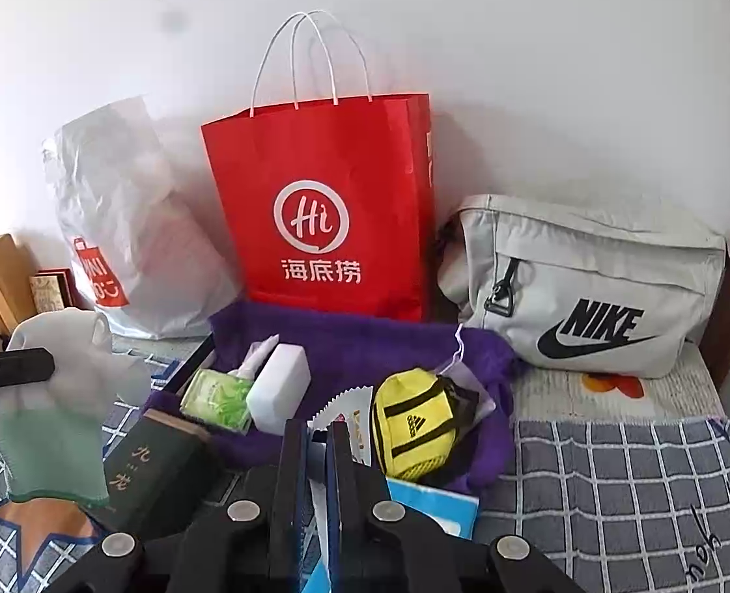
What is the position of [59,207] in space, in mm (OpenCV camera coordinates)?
(-370, -120, 381)

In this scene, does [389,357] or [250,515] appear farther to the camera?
[389,357]

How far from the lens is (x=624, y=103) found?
0.377m

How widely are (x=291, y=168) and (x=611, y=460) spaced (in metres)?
0.433

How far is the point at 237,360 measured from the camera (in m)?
0.457

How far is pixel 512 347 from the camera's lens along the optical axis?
0.417 metres

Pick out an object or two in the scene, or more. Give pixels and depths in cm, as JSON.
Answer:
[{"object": "white block", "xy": [278, 388], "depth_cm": 35.6}, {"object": "grey Nike bag", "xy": [581, 290], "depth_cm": 36.8}, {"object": "purple towel", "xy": [372, 342], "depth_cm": 46.0}, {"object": "green tissue pack", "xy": [219, 398], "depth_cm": 36.4}, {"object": "dark green book", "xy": [157, 472], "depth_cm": 26.3}, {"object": "checked blanket", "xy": [633, 505], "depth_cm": 26.6}]

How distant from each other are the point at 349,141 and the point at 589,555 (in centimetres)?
42.4

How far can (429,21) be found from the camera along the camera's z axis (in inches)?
15.25

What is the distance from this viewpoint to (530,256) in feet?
1.257

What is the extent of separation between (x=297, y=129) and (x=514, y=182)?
0.897ft

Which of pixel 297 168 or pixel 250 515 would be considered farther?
pixel 297 168

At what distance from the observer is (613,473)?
0.981ft

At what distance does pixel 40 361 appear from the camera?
15.7 cm

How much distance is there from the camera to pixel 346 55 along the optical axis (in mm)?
427

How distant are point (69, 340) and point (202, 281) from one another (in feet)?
1.032

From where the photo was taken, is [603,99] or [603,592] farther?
[603,99]

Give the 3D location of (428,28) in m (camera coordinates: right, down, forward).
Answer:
(0.084, -0.316, 0.393)
